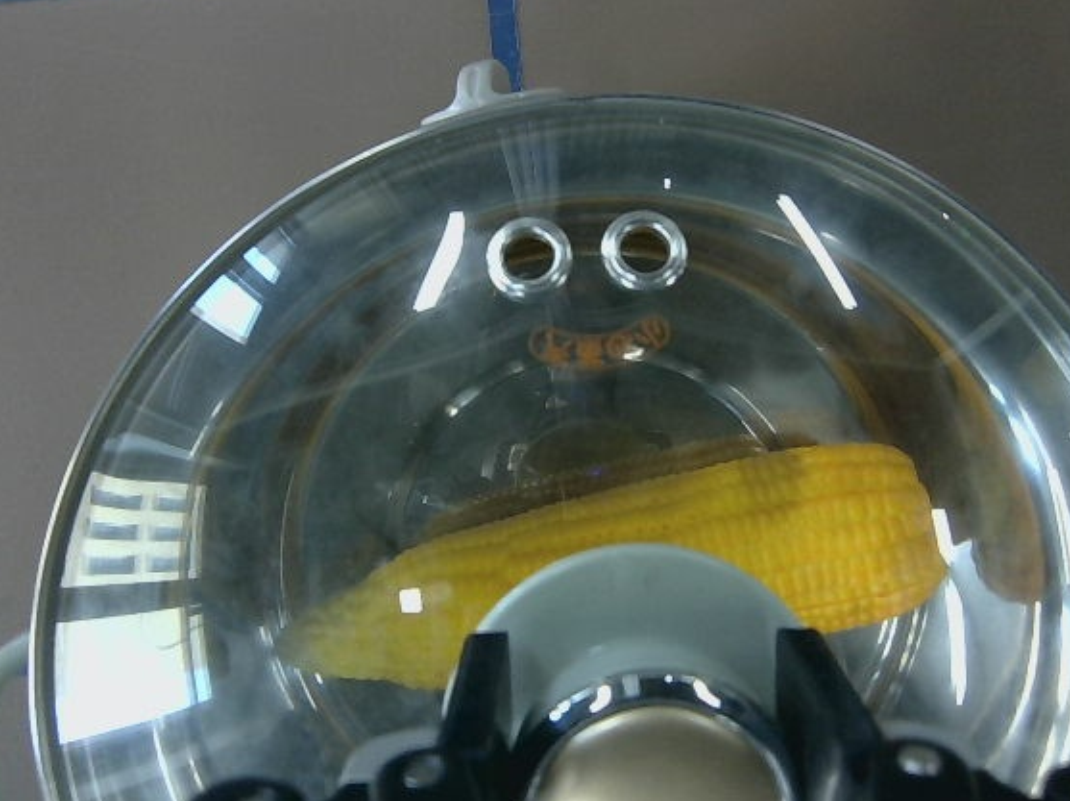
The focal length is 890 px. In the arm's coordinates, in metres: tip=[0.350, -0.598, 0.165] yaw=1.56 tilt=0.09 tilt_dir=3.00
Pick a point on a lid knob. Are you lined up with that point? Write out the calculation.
Lid knob: pixel (636, 771)
Where the gripper would land: (642, 679)
Offset right in the picture ≈ -0.004 m
Offset up in the picture ≈ -0.001 m
Picture right, in the arm's axes = (cos(yaw), sin(yaw)) = (cos(1.56), sin(1.56)) = (0.011, 1.000)
Picture up, in the arm's axes = (-sin(yaw), cos(yaw)) = (-1.000, 0.011)
Move = offset right * picture right + offset up * picture up = -0.004 * (0.011, 1.000) + (-0.001) * (-1.000, 0.011) = (0.001, -0.004) m
Goal = tip + move = (0.350, -0.598) + (0.001, -0.004) = (0.351, -0.602) m
Length of the move = sqrt(0.001^2 + (-0.004)^2) = 0.004 m
Lined up (within 0.02 m)? 0.004 < 0.02, so yes
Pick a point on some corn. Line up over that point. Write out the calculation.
Corn: pixel (723, 523)
Where the gripper would land: (642, 679)
Offset right in the picture ≈ 0.027 m
Offset up in the picture ≈ 0.013 m
Picture right, in the arm's axes = (cos(yaw), sin(yaw)) = (cos(1.56), sin(1.56)) = (0.011, 1.000)
Picture up, in the arm's axes = (-sin(yaw), cos(yaw)) = (-1.000, 0.011)
Move = offset right * picture right + offset up * picture up = 0.027 * (0.011, 1.000) + 0.013 * (-1.000, 0.011) = (-0.013, 0.027) m
Goal = tip + move = (0.350, -0.598) + (-0.013, 0.027) = (0.337, -0.571) m
Length of the move = sqrt((-0.013)^2 + 0.027^2) = 0.030 m
Already lined up (within 0.02 m)? 0.030 >= 0.02, so no
